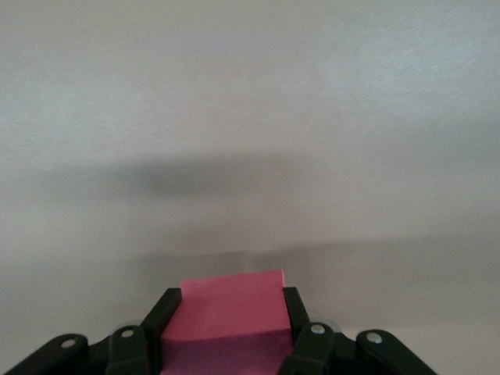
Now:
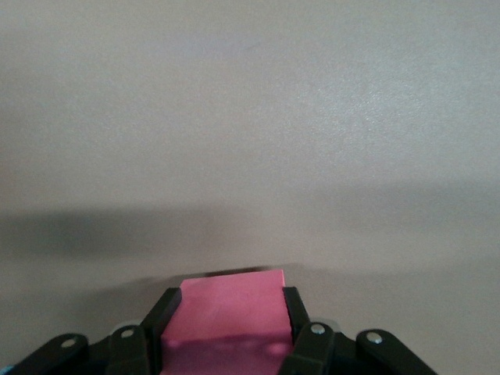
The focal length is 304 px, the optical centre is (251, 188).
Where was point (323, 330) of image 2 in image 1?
on the gripper
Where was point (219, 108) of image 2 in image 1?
[138, 231]
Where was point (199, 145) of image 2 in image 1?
[127, 258]
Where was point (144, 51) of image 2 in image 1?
[79, 190]
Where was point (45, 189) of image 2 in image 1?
[28, 286]
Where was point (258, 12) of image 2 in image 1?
[159, 156]
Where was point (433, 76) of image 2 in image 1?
[310, 203]
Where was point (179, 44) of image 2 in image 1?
[103, 184]
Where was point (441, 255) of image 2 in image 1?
hidden
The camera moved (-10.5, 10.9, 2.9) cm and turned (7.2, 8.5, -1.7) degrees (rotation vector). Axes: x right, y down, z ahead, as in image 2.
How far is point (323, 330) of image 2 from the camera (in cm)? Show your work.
Match in image 1: it moves with the camera, so can't triangulate
Depth by eye ≈ 11.1 cm
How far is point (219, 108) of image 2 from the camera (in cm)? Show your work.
Match in image 1: (138, 231)
Lens distortion: small
Corrected for the turn = (138, 231) rotated by (-7.2, -8.5, 1.7) degrees = (77, 271)
Disparity in y = 271 - 108 = 163 px
Pixels from centre = 271 - 188 = 83 px
Depth = (focal length · move down - pixels from centre · move ahead) / disparity = (304 · 10.9 - 83 · 2.9) / 163 = (3313.6 - 240.7) / 163 = 3072.9 / 163 = 18.9 cm
